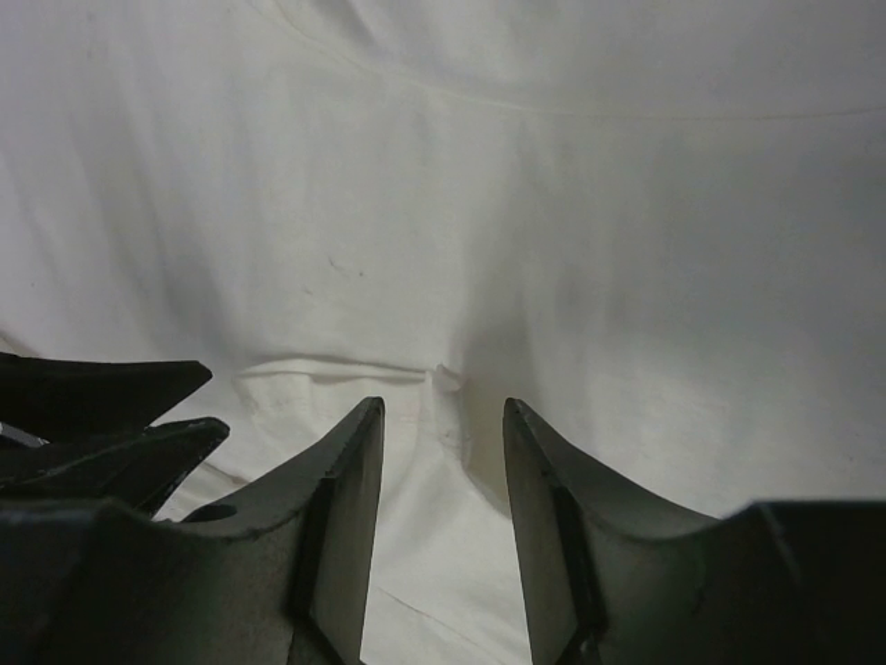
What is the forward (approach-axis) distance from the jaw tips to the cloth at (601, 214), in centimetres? The along-axis distance from the fingertips to the cloth at (601, 214) works out to 4.3 centimetres.
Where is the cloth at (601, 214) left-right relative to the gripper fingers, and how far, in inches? The lateral shift required before the jaws line up with the cloth at (601, 214) is 1.8 inches right.
